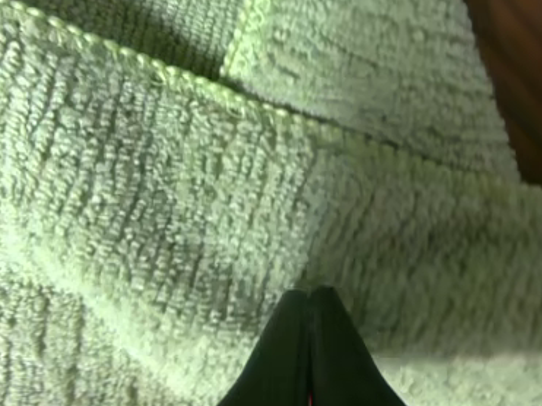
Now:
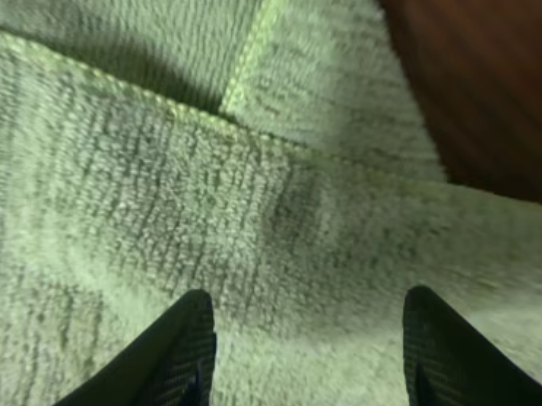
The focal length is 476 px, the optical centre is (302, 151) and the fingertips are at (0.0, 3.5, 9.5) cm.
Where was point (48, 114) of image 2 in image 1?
out of view
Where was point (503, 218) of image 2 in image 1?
out of view
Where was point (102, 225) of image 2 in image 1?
[71, 225]
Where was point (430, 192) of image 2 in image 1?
[494, 192]
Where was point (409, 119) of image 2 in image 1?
[476, 88]
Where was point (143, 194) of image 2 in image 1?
[123, 185]
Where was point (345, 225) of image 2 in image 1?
[379, 226]
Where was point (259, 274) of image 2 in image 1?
[271, 280]
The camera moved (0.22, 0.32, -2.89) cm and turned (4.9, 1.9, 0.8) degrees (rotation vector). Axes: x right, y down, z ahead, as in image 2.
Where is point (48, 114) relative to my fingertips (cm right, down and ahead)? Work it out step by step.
In image 1: out of view, so can't triangulate
Depth ~ 11.3 cm
Right of the camera = (x - centre x) * depth / focal length = (48 - 302) * 11.3 / 476 = -6.0 cm
Down from the camera = (y - centre y) * depth / focal length = (114 - 151) * 11.3 / 476 = -0.9 cm
Offset = (right, down, depth) - fingertips = (-6.0, -0.9, 11.3) - (0.0, 3.5, 9.5) = (-6.0, -4.4, 1.8) cm
Would the fingertips close on that exact spot? no
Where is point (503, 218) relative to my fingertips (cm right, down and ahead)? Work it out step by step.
In image 1: out of view, so can't triangulate
Depth ~ 12.6 cm
Right of the camera = (x - centre x) * depth / focal length = (503 - 302) * 12.6 / 476 = 5.3 cm
Down from the camera = (y - centre y) * depth / focal length = (218 - 151) * 12.6 / 476 = 1.8 cm
Offset = (right, down, depth) - fingertips = (5.3, 1.8, 12.6) - (0.0, 3.5, 9.5) = (5.3, -1.7, 3.1) cm
Would the fingertips close on that exact spot? no
